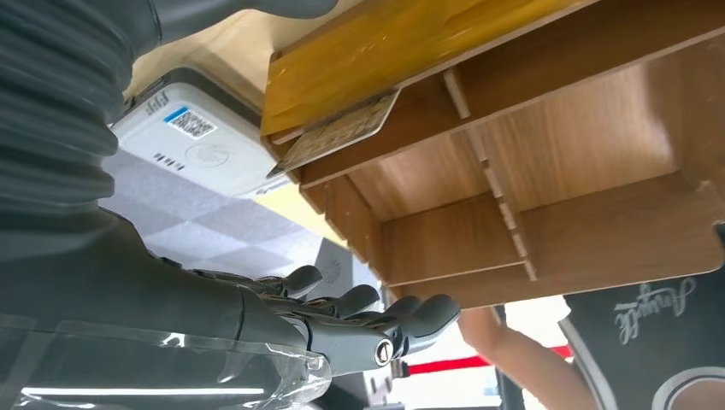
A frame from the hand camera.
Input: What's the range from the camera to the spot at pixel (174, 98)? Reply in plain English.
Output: Looks like 22 centimetres.
